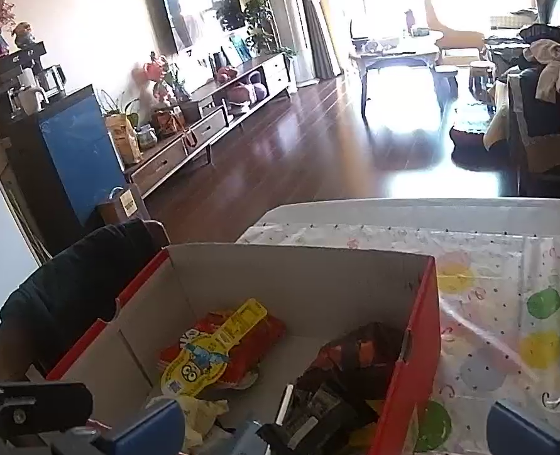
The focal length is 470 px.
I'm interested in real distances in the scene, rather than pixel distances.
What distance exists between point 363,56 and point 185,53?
53.99 inches

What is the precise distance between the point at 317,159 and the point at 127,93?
53.34 inches

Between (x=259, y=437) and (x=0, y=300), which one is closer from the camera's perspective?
(x=259, y=437)

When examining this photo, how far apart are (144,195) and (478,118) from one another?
2046mm

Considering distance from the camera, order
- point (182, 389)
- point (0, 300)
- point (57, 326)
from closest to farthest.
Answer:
point (182, 389) → point (57, 326) → point (0, 300)

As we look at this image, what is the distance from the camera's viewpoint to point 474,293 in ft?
1.504

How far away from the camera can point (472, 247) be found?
0.527m

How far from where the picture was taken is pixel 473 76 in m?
3.579

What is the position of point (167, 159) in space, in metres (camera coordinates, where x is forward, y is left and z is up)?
(2.824, 0.695, 0.429)

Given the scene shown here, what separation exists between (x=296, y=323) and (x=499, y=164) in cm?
225.7

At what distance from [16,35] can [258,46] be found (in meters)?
2.752

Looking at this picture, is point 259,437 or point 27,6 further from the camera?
point 27,6

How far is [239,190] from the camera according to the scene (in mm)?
2866

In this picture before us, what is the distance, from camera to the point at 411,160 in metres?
2.689

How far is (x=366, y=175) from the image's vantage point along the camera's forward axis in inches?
103.79

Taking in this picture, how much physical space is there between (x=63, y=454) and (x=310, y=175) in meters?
2.776

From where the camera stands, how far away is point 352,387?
0.340 meters

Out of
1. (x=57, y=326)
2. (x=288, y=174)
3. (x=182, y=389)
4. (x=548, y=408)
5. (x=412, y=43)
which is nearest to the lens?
(x=548, y=408)

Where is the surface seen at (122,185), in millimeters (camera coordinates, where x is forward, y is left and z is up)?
(2450, 858, 247)

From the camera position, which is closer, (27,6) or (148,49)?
(27,6)

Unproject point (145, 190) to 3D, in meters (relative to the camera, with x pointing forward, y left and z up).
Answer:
(2.654, 0.783, 0.230)

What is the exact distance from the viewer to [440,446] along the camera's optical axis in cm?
31.6

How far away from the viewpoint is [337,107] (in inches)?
155.70
